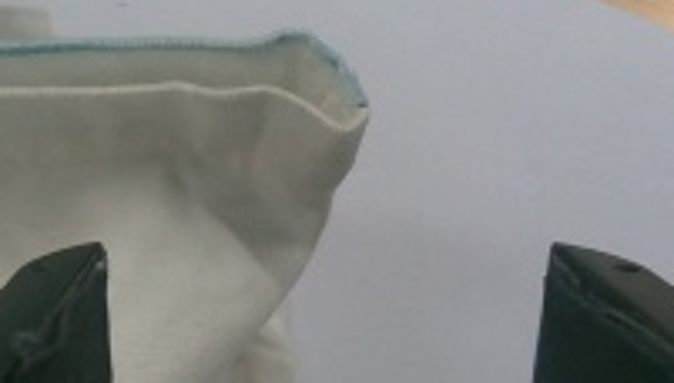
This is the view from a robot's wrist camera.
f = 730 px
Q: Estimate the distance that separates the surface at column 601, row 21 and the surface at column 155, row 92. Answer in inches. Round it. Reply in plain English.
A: The straight-line distance between the surface at column 601, row 21 and the surface at column 155, row 92 is 10 inches.
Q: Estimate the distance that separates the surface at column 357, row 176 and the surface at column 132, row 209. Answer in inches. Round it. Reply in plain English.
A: The straight-line distance between the surface at column 357, row 176 and the surface at column 132, row 209 is 5 inches.
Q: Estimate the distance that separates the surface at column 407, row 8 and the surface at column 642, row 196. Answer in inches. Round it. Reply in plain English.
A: The straight-line distance between the surface at column 407, row 8 and the surface at column 642, row 196 is 5 inches.
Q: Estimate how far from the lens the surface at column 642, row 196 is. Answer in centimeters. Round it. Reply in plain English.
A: The surface at column 642, row 196 lies at roughly 28 centimeters from the camera.
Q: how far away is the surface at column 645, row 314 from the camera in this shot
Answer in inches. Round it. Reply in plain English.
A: The surface at column 645, row 314 appears at a camera distance of 3 inches.
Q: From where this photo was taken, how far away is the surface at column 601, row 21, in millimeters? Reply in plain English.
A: Seen from the camera, the surface at column 601, row 21 lies at a depth of 341 millimeters.
